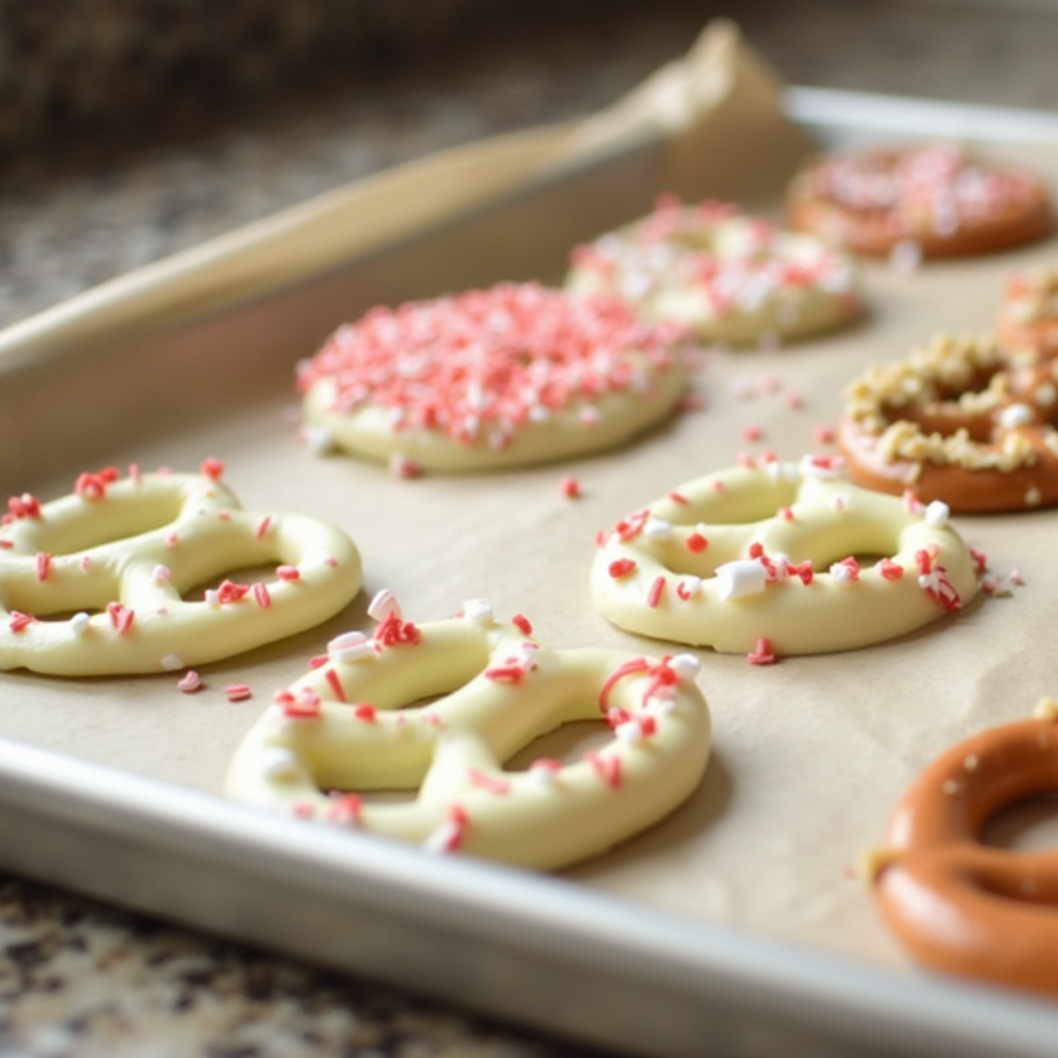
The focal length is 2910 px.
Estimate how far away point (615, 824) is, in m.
0.40
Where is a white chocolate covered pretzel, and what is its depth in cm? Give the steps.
Position in the image: (476, 740)
Opposite edges: (245, 740), (711, 744)
Span in pixels = √((711 − 245)² + (744 − 740)²) = 466 px
Real span ≈ 6.7 cm
Depth = focal length × real span ÷ span in pixels = 2910 × 6.7 ÷ 466 = 41.8 cm
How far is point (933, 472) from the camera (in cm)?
50.6
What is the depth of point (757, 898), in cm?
39.3
